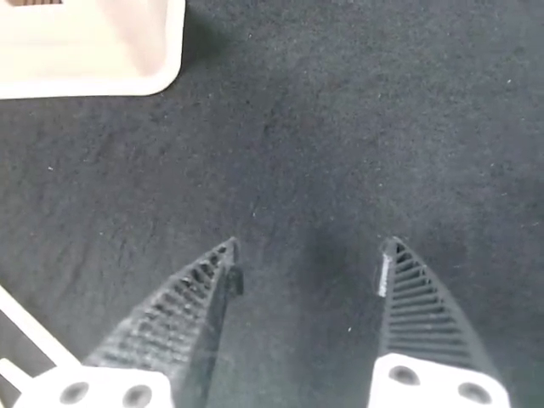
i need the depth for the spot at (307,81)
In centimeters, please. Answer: 18.7 centimetres.
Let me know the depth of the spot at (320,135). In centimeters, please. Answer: 17.9 centimetres.
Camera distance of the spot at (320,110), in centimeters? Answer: 18.2 centimetres.
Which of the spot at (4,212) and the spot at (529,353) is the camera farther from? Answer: The spot at (4,212).
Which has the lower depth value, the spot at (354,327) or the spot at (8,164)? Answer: The spot at (354,327).
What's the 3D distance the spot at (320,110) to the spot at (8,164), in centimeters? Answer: 14.9 centimetres.
